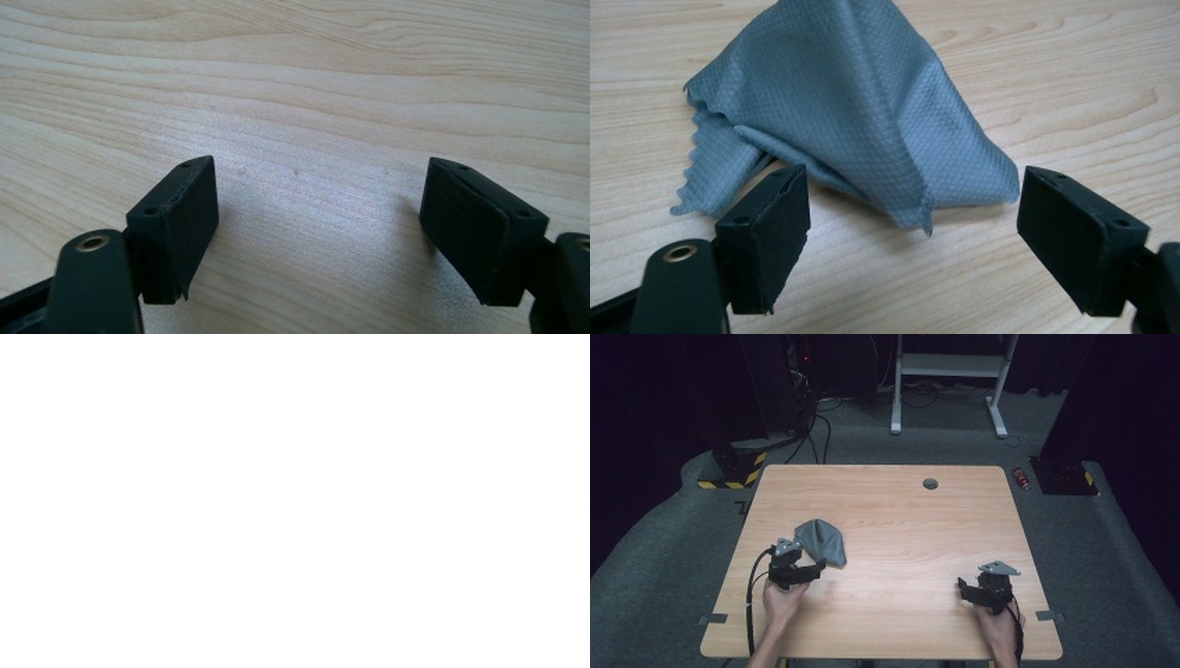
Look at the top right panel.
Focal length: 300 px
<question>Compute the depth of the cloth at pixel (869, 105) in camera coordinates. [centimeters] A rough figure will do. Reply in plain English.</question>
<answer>The camera sees the cloth at pixel (869, 105) at a depth of 12 centimeters.</answer>
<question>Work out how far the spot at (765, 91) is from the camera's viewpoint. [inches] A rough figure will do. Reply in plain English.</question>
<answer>Along the camera's viewing axis, the spot at (765, 91) is 5 inches out.</answer>
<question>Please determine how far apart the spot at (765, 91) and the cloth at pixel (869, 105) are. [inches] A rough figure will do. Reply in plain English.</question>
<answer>distance from the spot at (765, 91) to the cloth at pixel (869, 105) is roughly 2 inches</answer>
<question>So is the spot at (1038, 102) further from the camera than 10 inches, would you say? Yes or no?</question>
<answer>no</answer>
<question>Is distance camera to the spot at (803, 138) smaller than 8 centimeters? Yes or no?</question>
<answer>no</answer>
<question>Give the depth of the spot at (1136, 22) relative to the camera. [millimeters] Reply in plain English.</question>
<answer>The camera sees the spot at (1136, 22) at a depth of 295 millimeters.</answer>
